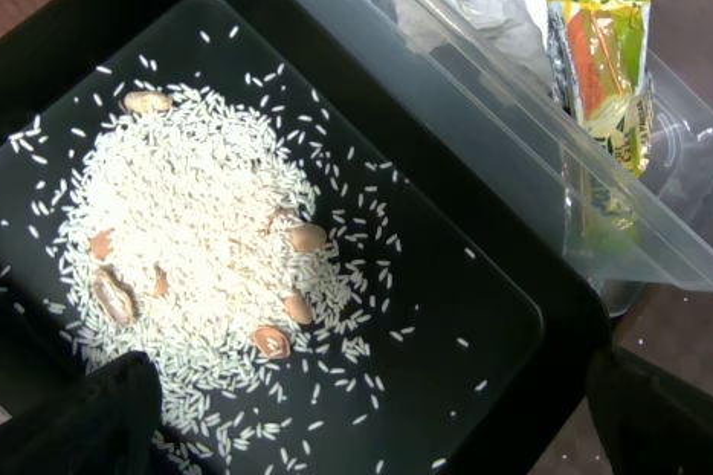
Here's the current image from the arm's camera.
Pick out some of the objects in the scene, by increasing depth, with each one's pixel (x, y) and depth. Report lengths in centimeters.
- brown nut: [116, 301]; 21.5 cm
- brown nut: [101, 243]; 21.9 cm
- brown nut: [272, 342]; 22.4 cm
- brown nut: [296, 307]; 22.8 cm
- brown nut: [141, 103]; 23.2 cm
- brown nut: [310, 237]; 23.5 cm

